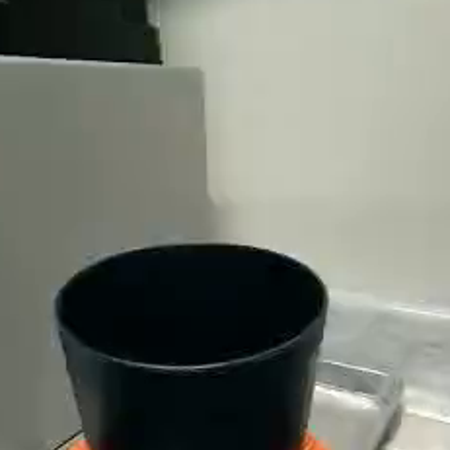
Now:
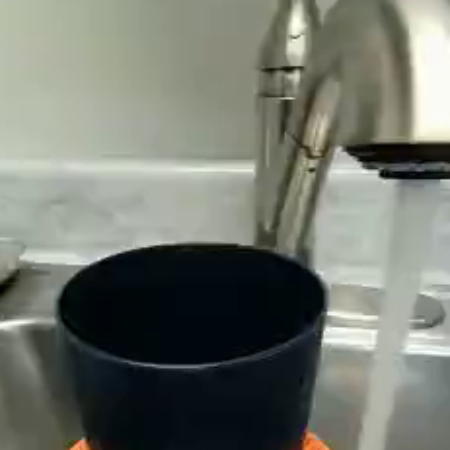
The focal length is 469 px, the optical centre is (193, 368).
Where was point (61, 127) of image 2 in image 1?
out of view
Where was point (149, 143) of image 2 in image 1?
out of view
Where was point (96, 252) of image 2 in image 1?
out of view
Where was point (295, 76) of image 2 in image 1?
out of view
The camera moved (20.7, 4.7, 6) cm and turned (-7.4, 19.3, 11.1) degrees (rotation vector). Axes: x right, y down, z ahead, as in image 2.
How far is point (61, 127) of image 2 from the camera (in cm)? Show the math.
Same point in image 1: out of view, so can't triangulate
Depth ≈ 45.5 cm
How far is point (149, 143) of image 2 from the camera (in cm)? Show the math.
Same point in image 1: out of view, so can't triangulate
Depth ≈ 44.8 cm
